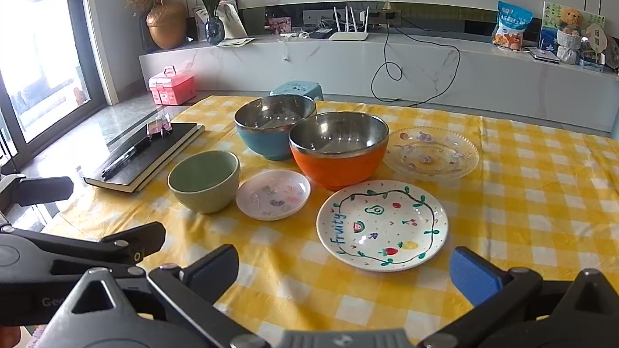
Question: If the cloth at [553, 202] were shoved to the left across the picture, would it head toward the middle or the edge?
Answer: the middle

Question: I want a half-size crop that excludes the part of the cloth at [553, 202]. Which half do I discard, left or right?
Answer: right

